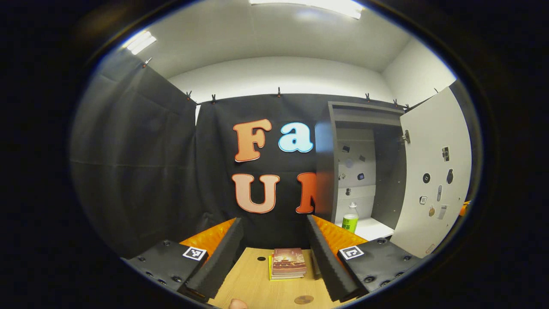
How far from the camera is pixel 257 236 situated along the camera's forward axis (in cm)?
86.5

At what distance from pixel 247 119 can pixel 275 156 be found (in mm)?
400

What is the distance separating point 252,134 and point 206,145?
39.1 centimetres

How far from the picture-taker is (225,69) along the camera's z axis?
1.83m

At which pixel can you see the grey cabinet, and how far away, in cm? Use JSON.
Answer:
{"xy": [325, 172], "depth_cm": 55.3}

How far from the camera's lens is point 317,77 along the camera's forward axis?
5.139 ft

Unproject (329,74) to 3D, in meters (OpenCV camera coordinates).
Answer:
(0.820, -1.373, 1.544)

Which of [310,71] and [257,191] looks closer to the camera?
[257,191]

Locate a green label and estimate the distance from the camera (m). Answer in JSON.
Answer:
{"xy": [351, 219], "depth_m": 0.418}

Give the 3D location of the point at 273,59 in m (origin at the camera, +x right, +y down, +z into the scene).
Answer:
(0.010, -1.825, 1.732)

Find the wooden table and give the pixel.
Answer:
(248,283)

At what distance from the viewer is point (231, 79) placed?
5.947 ft

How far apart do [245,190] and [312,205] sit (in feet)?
1.54

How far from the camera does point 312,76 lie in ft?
5.19

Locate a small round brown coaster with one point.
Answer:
[304,300]

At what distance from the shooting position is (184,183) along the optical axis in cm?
77.1

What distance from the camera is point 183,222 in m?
0.65

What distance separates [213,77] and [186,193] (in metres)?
2.17

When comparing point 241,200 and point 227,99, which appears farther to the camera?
point 227,99

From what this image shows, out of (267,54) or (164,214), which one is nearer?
(164,214)

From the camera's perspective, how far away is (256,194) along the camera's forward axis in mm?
910
